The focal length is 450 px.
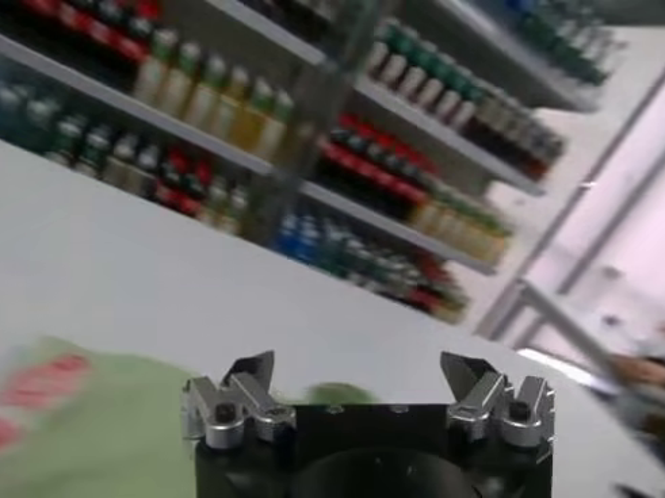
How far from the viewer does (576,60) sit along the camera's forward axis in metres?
1.551

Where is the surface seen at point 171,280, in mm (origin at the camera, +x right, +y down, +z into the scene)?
(-159, 31, 439)

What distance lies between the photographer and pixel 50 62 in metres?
1.119

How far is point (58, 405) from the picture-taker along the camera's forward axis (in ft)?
0.849

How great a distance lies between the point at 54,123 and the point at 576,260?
268.5cm

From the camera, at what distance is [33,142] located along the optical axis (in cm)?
120.7

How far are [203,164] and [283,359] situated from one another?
3.779ft

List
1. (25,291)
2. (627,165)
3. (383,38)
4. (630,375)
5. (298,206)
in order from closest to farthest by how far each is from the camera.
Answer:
(25,291) → (630,375) → (383,38) → (298,206) → (627,165)

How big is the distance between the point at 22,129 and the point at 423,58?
46.16 inches

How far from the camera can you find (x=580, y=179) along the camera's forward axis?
174.2cm

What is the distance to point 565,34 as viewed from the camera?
1.502 meters

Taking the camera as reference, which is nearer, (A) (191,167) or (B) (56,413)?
(B) (56,413)

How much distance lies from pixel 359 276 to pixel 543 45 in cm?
100.8

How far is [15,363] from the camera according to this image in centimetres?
27.2

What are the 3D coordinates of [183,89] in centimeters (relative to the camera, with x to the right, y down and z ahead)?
(-41.8, -44.5, 125.3)

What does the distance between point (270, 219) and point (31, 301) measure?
1.040 m

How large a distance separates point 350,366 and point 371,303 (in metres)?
0.187

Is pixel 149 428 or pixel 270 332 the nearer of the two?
pixel 149 428

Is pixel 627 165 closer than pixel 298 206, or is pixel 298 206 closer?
pixel 298 206

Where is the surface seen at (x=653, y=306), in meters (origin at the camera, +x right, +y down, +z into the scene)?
(2.076, 0.372, 2.865)

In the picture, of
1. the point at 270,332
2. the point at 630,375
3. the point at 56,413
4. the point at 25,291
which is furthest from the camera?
the point at 630,375

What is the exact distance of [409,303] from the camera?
1.723m

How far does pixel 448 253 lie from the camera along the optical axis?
65.65 inches
